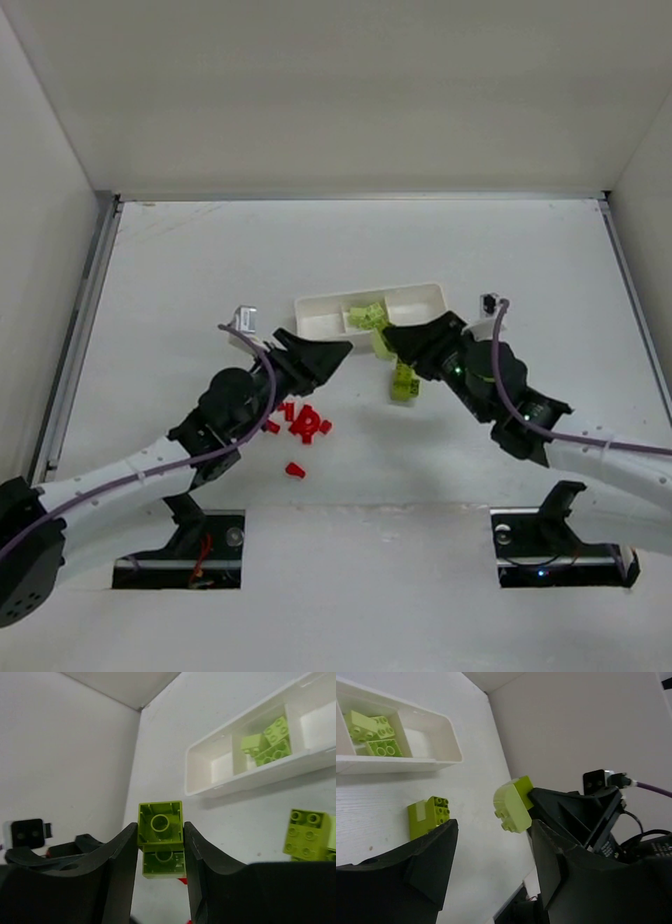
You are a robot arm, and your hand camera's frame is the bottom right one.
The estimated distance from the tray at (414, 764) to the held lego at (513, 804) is 18.1 cm.
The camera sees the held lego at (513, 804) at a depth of 20.1 cm.
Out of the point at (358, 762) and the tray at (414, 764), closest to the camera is the point at (358, 762).
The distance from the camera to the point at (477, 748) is 60.5 cm.
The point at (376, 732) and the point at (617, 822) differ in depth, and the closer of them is the point at (376, 732).
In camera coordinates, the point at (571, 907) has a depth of 6.9 cm.
